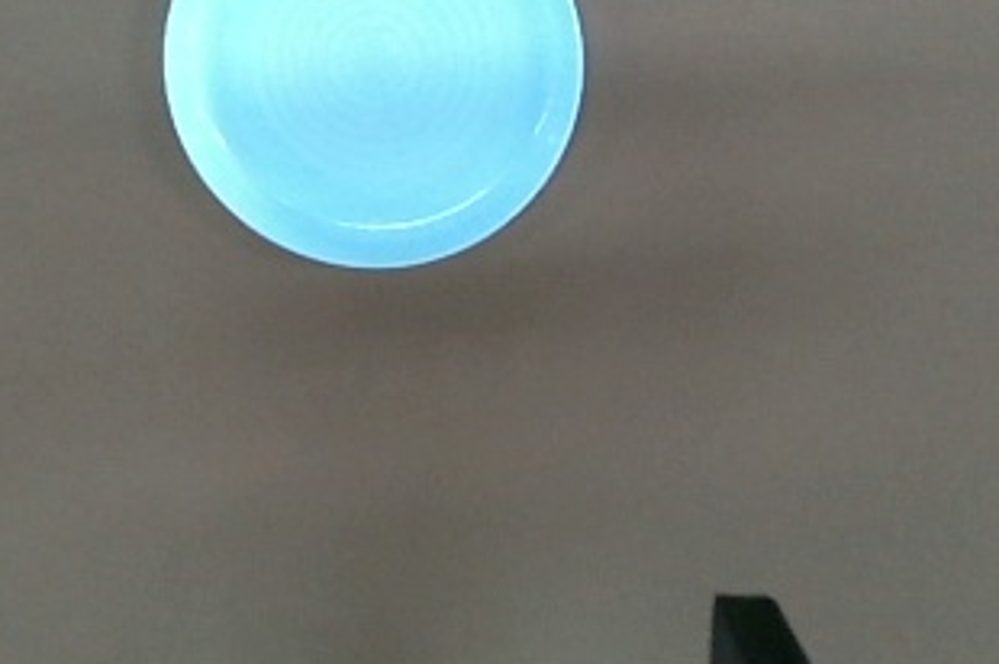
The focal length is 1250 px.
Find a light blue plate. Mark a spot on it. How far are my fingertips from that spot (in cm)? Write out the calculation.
Where the fingertips would meet: pixel (357, 623), depth ≈ 16.4 cm
Light blue plate: pixel (372, 20), depth ≈ 55.9 cm
Ahead = object depth - fingertip depth = 55.9 - 16.4 = 39.5 cm
Right of the fingertips ≈ -2.0 cm
Down from the fingertips ≈ -12.6 cm
Distance = sqrt(ahead^2 + right^2 + down^2) = sqrt(39.5^2 + (-2.0)^2 + (-12.6)^2) = 41.5 cm
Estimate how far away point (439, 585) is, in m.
0.637
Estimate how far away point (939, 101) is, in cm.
57.3
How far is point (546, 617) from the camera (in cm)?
64.2
